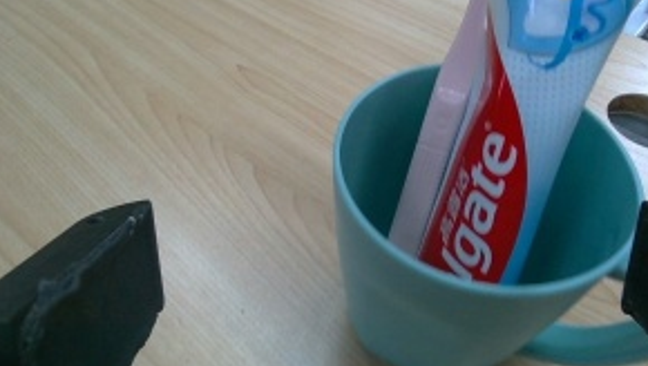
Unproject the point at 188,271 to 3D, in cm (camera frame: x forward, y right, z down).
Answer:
(22.8, -6.2, 4.1)

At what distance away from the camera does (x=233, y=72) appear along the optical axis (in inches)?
12.49

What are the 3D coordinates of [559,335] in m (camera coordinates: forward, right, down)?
(0.176, 0.089, 0.057)

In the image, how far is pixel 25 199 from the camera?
0.256m

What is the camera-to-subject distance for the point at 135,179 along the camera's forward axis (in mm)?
263

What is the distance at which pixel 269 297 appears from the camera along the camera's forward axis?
0.218 meters

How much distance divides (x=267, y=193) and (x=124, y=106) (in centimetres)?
11.3

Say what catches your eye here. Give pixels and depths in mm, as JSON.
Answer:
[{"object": "mug", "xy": [456, 313], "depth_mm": 124}, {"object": "tube", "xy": [510, 123], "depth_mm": 125}]

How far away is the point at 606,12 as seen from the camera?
0.368ft

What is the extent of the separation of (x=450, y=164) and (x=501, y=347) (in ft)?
0.191

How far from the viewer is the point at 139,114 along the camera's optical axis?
29.3 cm

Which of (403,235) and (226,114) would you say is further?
(226,114)

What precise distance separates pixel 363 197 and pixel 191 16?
0.244 m

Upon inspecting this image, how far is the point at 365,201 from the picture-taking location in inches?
7.18

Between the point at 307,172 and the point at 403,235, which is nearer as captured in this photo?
the point at 403,235

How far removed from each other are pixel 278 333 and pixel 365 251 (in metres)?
0.096

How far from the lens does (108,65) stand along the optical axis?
12.74 inches

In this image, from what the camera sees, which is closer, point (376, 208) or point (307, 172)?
point (376, 208)
